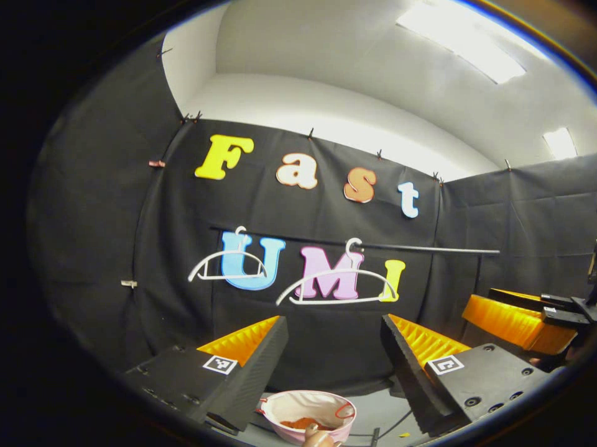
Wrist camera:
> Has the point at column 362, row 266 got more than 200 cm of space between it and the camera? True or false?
False
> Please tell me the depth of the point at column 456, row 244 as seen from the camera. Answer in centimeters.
86.6
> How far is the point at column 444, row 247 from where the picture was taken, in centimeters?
93.3
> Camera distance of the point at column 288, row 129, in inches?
46.2
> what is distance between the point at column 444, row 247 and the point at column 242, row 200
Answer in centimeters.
119.1
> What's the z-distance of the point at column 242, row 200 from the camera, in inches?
40.2
